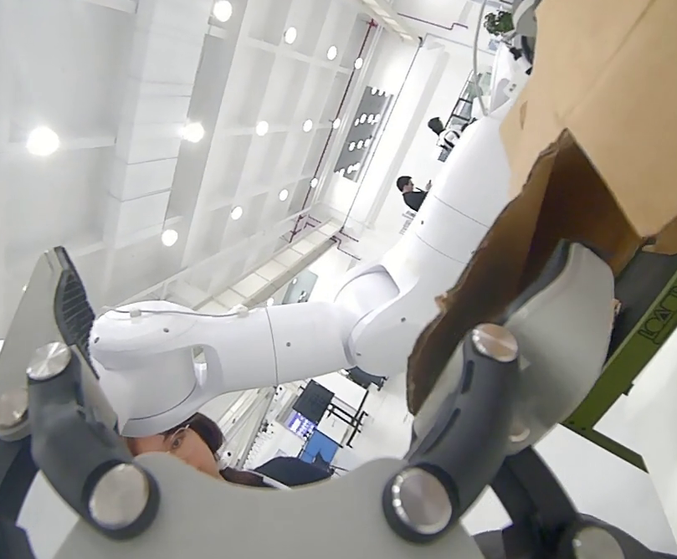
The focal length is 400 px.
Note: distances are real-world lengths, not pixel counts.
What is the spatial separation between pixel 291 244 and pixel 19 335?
20.276 ft

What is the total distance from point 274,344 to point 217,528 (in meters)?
0.40

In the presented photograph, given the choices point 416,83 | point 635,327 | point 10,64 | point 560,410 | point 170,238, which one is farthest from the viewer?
point 416,83

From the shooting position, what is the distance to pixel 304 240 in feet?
20.38

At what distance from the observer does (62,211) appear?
3611 mm

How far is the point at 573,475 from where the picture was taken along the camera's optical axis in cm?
146.6

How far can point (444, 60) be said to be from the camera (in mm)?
5140

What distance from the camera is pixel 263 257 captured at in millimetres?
6246

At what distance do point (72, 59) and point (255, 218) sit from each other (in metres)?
3.17

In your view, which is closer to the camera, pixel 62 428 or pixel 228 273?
pixel 62 428

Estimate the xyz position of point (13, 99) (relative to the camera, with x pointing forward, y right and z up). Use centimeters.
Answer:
(278.0, -268.7, 146.5)

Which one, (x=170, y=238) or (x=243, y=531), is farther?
(x=170, y=238)

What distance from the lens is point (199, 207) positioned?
477.5 centimetres

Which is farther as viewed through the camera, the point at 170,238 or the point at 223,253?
the point at 223,253

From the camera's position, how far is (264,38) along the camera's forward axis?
421.9cm

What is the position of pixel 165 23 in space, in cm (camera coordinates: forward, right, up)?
(326.0, -161.8, 239.7)

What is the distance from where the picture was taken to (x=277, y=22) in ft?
13.89

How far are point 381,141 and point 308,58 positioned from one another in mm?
1571

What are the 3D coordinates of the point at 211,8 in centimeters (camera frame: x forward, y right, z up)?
(356.7, -128.2, 274.5)

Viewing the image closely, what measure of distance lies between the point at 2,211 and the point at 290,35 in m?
3.68

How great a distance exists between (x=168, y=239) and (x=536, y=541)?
5.04 metres

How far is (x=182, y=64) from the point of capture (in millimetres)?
3599

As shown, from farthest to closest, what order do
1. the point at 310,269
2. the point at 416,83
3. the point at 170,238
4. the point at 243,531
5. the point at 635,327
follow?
the point at 310,269, the point at 416,83, the point at 170,238, the point at 635,327, the point at 243,531
